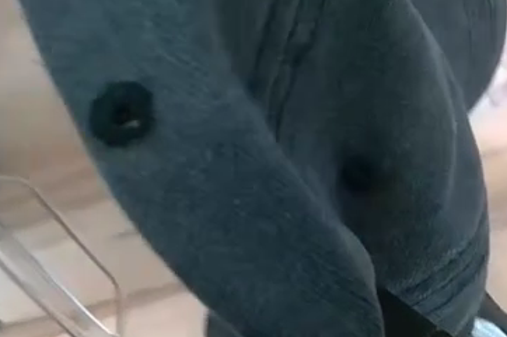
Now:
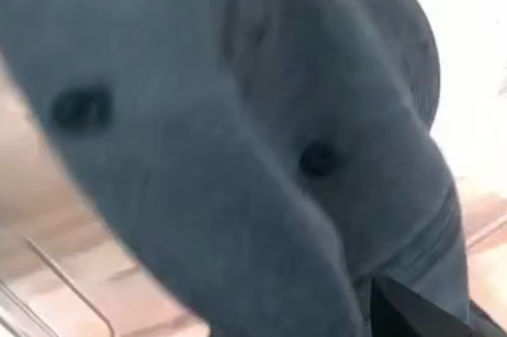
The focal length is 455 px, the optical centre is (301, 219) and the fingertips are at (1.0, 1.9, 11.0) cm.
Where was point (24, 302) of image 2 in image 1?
[31, 254]
